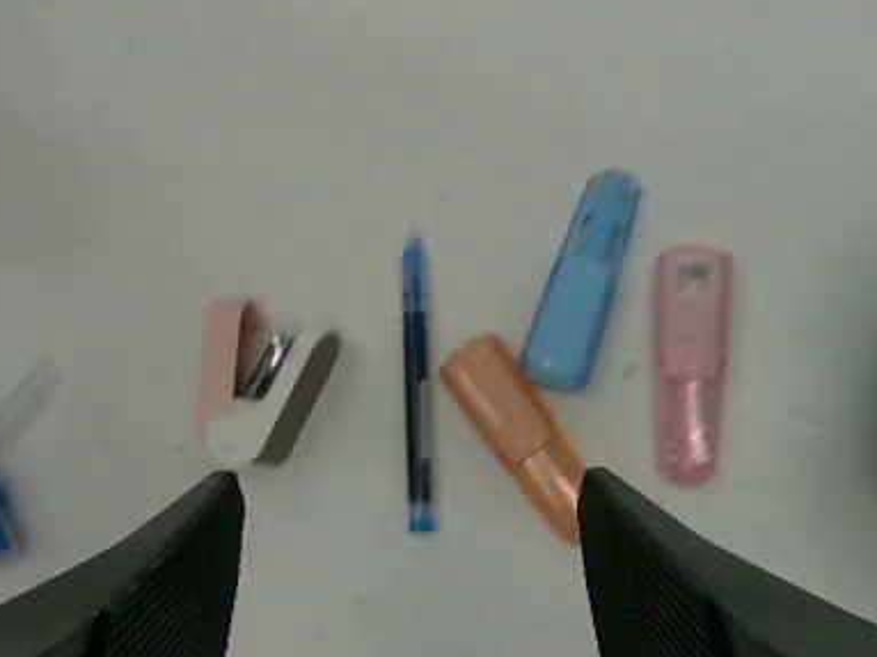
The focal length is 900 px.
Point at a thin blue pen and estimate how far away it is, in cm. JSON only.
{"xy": [415, 262], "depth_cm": 36.2}
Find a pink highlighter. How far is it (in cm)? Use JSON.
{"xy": [694, 273], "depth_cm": 32.3}
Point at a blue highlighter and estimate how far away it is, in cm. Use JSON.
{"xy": [564, 342], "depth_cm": 33.1}
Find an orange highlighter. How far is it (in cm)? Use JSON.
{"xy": [482, 371], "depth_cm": 33.7}
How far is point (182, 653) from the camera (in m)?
0.113
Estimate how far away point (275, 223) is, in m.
0.384
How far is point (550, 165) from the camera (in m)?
0.357
